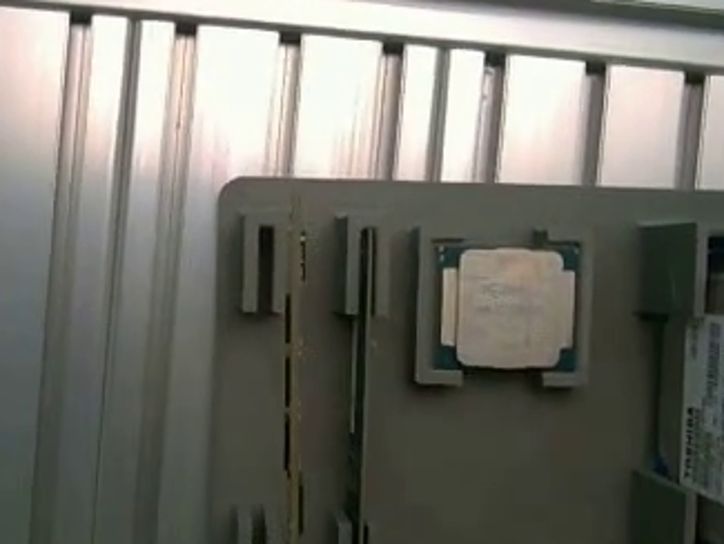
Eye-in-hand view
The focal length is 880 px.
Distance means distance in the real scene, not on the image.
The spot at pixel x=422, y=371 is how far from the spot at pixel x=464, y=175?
roughly 79 mm
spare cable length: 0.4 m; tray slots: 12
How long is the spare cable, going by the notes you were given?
0.4 m
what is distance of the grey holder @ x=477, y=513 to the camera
roughly 344 mm
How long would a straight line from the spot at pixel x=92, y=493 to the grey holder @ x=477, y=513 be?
roughly 148 mm
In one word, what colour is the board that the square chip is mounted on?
Grey
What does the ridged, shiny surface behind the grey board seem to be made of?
Metal, probably aluminium
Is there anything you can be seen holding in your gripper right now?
No, nothing visible
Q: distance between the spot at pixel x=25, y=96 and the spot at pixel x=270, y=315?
roughly 125 mm
